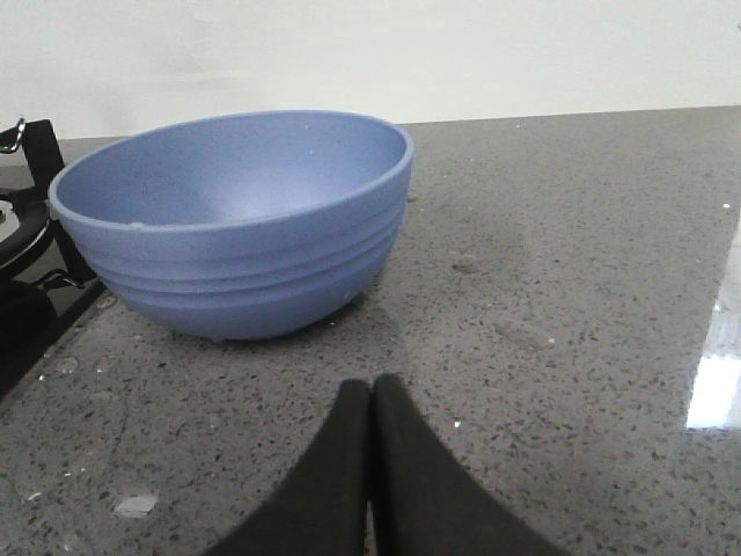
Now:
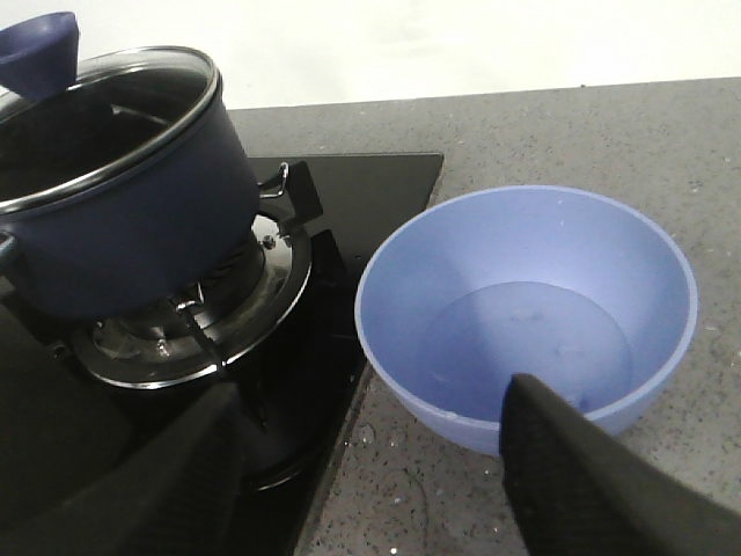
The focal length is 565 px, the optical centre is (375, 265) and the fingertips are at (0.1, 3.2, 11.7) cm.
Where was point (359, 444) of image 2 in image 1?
[54, 375]
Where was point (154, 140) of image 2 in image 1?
out of view
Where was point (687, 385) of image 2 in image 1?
[429, 289]
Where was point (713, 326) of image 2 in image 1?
[455, 251]
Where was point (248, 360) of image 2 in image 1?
out of view
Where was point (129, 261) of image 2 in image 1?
out of view
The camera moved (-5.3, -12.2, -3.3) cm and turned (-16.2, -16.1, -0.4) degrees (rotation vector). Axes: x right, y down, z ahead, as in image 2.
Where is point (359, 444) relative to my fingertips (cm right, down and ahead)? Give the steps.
In image 1: (54, 375)
Lens distortion: small
With the camera's turn undone = (54, 375) rotated by (16.2, 16.1, 0.4) degrees = (242, 208)
Disparity in y = 208 − 444 = -236 px
Pixels from centre = 208 − 265 = -57 px
Depth = (focal length × move down − pixels from centre × move ahead) / disparity = (565 × (-12.2) − (-57) × (-3.3)) / (-236) = (-6893 − 188.1) / (-236) = -7081.1 / (-236) = 30.0 cm
Right of the camera = (x − centre x) × depth / focal length = (359 − 375) × 30.0 / 565 = -0.8 cm
Down from the camera = (y − centre y) × depth / focal length = (444 − 265) × 30.0 / 565 = 9.5 cm
Offset = (right, down, depth) − fingertips = (-0.8, 9.5, 30.0) − (0.1, 3.2, 11.7) = (-0.9, 6.3, 18.3) cm
Between the fingers? no
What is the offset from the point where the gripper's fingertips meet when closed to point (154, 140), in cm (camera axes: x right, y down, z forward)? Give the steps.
In image 1: out of view, so can't triangulate
Estimated depth ≈ 27.6 cm
Right of the camera = (x − centre x) × depth / focal length = (154 − 375) × 27.6 / 565 = -10.8 cm
Down from the camera = (y − centre y) × depth / focal length = (140 − 265) × 27.6 / 565 = -6.1 cm
Offset = (right, down, depth) − fingertips = (-10.8, -6.1, 27.6) − (0.1, 3.2, 11.7) = (-10.9, -9.3, 15.9) cm
Between the fingers? no
